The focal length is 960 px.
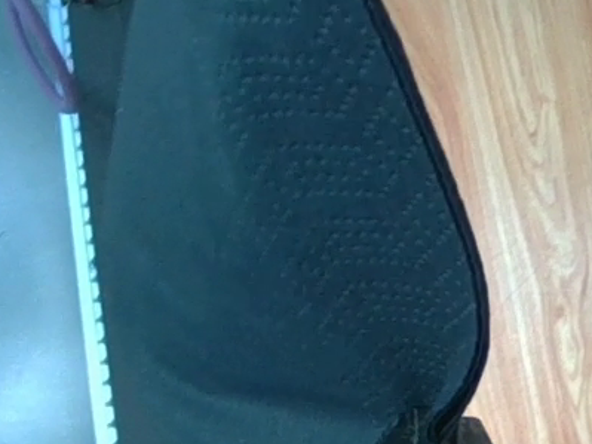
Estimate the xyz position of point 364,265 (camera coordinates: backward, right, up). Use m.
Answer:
(-0.130, 0.010, -0.006)

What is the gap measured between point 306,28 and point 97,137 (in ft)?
1.458

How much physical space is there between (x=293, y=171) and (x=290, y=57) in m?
0.017

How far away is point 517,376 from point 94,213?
244 mm

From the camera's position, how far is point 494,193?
1.496 ft

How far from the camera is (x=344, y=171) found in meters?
0.123

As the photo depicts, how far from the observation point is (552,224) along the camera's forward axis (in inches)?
17.37

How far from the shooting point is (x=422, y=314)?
0.130 meters

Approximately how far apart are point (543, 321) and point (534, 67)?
126 millimetres

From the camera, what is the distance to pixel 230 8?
0.115 metres

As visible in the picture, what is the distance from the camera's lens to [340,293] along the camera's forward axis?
136mm

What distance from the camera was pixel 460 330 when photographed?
12.7 centimetres

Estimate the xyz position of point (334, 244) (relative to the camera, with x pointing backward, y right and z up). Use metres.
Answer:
(-0.131, 0.006, -0.003)

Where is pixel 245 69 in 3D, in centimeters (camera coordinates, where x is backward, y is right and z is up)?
(-11.9, -0.6, 1.8)

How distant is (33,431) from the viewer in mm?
513

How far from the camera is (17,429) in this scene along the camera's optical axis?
51.7 cm

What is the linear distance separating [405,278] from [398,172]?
1.6 cm
